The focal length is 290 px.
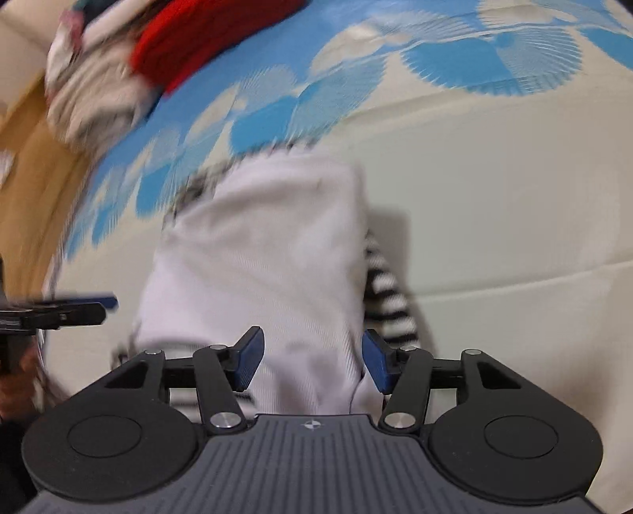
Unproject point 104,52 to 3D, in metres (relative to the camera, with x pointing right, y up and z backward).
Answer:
(-0.750, 0.766, -0.663)

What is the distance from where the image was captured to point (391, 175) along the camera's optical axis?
0.27 metres

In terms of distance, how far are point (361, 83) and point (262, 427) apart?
0.41m

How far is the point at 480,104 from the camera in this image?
246 millimetres

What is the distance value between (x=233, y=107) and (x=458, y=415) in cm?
58.7

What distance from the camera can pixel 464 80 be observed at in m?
0.27

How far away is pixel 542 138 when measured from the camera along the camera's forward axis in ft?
0.66

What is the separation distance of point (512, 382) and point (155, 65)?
1.08 m

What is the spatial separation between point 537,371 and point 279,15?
36.92 inches

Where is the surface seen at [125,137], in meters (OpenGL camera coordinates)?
(-0.742, 0.506, -0.936)

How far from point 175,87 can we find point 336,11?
61.0 centimetres

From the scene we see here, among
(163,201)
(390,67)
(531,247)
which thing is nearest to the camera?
(531,247)

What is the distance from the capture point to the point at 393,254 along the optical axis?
0.24 m

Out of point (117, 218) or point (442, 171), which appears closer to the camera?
point (442, 171)

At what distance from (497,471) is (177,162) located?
632 millimetres

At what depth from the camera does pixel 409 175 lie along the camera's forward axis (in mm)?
262

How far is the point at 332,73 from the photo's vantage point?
15.34 inches

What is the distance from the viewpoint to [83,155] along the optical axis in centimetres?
106.3

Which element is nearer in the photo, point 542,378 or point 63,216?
point 542,378

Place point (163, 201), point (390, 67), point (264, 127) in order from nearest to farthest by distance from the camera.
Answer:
1. point (390, 67)
2. point (264, 127)
3. point (163, 201)

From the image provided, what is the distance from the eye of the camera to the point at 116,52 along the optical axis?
2.194ft

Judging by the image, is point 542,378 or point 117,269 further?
point 117,269

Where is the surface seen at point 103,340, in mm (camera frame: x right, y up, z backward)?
(-404, -147, -461)
